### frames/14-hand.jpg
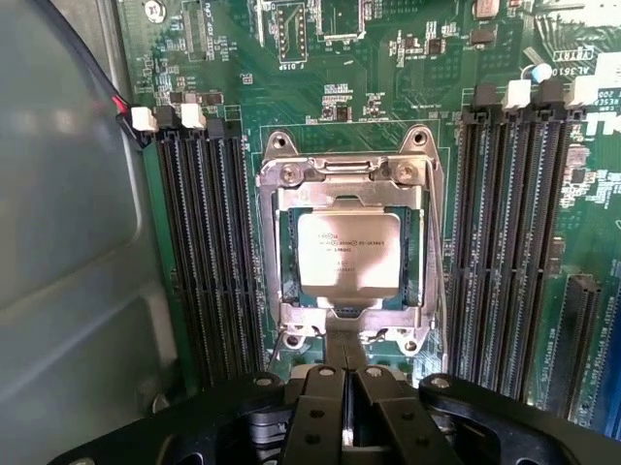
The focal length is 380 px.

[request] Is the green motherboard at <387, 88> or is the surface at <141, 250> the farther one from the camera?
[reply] The surface at <141, 250>
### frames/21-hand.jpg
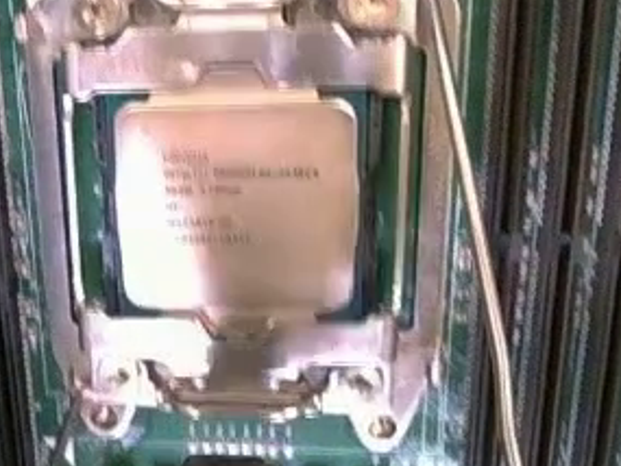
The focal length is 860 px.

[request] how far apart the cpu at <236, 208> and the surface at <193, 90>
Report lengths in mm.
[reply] 22 millimeters
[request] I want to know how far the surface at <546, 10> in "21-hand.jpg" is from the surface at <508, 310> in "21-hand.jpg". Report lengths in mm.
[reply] 53 millimeters
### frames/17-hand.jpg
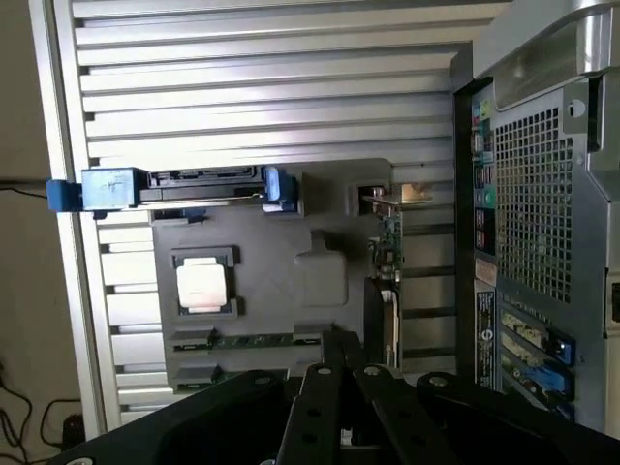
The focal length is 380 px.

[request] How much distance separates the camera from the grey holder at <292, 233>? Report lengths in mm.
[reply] 344 millimeters
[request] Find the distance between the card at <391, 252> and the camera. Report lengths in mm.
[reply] 276 millimeters
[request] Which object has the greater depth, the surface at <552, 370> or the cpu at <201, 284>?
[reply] The cpu at <201, 284>
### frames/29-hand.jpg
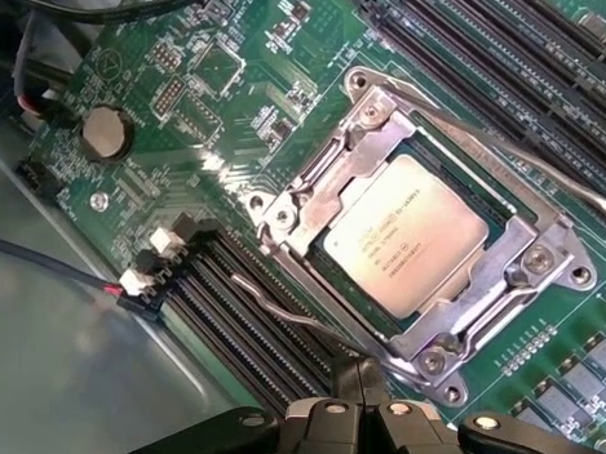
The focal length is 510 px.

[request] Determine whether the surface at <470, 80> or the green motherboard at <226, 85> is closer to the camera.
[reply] The surface at <470, 80>
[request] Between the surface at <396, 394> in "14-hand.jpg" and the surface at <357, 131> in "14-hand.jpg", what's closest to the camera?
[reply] The surface at <396, 394> in "14-hand.jpg"
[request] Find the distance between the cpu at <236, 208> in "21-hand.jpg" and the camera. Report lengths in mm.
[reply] 152 millimeters
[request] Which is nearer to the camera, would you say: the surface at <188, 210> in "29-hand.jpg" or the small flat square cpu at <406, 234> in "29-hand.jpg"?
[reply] The small flat square cpu at <406, 234> in "29-hand.jpg"
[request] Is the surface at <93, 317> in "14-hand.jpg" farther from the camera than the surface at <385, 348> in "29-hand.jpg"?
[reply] No
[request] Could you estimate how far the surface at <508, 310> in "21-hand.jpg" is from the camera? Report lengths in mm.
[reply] 165 millimeters
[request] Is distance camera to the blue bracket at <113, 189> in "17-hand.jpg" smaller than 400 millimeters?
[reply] Yes
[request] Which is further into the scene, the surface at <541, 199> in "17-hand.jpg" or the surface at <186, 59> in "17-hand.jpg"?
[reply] The surface at <186, 59> in "17-hand.jpg"
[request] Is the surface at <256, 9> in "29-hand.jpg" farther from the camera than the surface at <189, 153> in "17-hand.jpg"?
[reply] No
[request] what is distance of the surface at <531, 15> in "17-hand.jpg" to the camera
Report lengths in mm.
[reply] 204 millimeters
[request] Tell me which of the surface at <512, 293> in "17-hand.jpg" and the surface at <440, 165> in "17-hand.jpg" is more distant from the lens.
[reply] The surface at <440, 165> in "17-hand.jpg"
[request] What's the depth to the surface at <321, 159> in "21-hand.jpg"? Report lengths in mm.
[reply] 150 millimeters
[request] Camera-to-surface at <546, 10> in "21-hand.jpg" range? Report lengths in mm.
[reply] 149 millimeters
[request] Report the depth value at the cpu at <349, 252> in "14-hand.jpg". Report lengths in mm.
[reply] 160 millimeters
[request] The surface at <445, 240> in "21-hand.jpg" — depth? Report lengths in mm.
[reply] 160 millimeters
